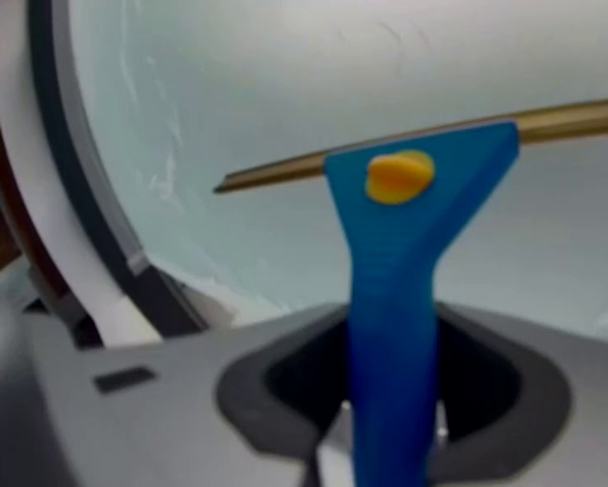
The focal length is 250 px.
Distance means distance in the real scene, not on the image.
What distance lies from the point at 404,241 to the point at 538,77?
0.298 ft

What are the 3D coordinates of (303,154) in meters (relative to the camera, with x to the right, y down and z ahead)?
(-0.002, -0.057, 0.156)

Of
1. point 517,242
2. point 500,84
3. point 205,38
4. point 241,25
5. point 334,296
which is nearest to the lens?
point 500,84

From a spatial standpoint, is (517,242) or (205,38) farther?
(205,38)

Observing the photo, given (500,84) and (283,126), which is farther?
(283,126)

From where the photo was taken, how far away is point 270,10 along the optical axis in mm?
108

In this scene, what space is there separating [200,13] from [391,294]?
0.741 feet

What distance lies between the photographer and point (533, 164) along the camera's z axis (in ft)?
0.24

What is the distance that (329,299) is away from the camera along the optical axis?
24.9 cm

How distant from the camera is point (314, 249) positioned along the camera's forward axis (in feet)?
0.69

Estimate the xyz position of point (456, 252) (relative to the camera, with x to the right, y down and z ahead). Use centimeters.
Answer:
(9.0, 0.9, 13.0)

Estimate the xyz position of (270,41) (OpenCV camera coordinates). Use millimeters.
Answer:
(-29, -116, 121)

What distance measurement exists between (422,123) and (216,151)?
0.18m

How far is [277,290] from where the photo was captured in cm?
30.5

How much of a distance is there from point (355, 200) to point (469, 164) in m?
0.05

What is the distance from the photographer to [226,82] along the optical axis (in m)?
0.16

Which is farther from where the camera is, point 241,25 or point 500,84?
point 241,25

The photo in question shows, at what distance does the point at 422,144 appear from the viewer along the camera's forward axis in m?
0.09

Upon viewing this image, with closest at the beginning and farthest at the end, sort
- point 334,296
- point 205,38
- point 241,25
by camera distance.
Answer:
point 241,25 → point 205,38 → point 334,296

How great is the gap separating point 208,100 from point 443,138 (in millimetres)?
186

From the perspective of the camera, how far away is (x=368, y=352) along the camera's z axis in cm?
8.8

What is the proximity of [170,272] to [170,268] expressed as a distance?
2.5 cm

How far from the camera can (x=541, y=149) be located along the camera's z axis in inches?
2.68
